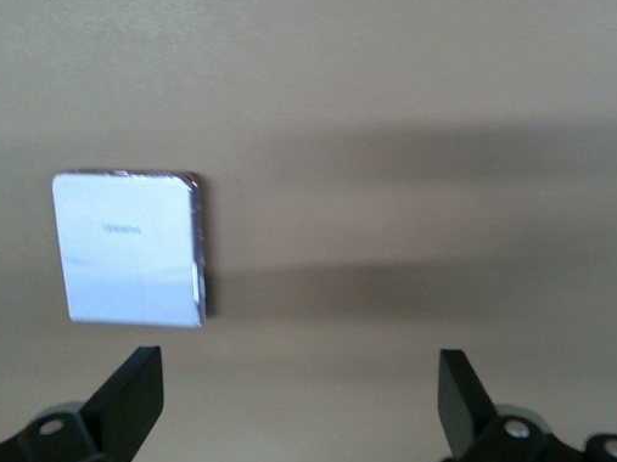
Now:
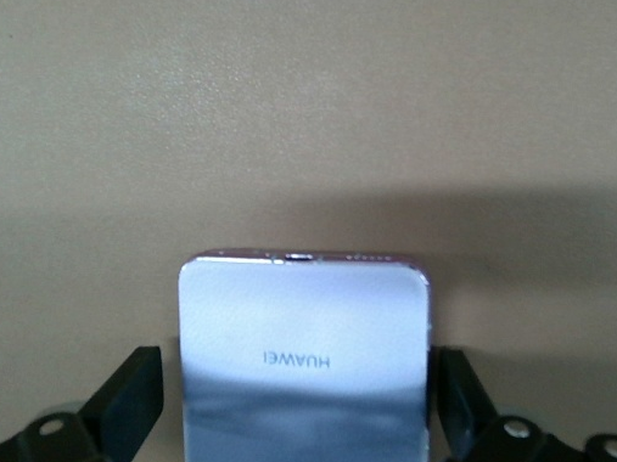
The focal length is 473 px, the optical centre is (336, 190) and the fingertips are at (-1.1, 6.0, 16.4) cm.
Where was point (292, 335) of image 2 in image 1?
[119, 217]
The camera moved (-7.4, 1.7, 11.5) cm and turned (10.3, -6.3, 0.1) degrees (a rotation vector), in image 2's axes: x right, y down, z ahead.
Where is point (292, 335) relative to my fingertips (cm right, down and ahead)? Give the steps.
Match in image 1: (119, 217)
Lens distortion: small
With the camera's turn undone = (119, 217) rotated by (-10.3, 6.3, -0.1) degrees = (175, 301)
Parallax in x = 175 - 292 = -117 px
Pixels from centre = 175 - 336 = -161 px
Depth = (focal length * move right - pixels from centre * move ahead) / parallax = (473 * (-7.4) - (-161) * 11.5) / (-117) = (-3500.2 - (-1851.5)) / (-117) = -1648.7 / (-117) = 14.1 cm
Right of the camera = (x - centre x) * depth / focal length = (292 - 336) * 14.1 / 473 = -1.3 cm
Down from the camera = (y - centre y) * depth / focal length = (335 - 190) * 14.1 / 473 = 4.3 cm
Offset = (right, down, depth) - fingertips = (-1.3, 4.3, 14.1) - (-1.1, 6.0, 16.4) = (-0.2, -1.7, -2.3) cm
Between the fingers? no
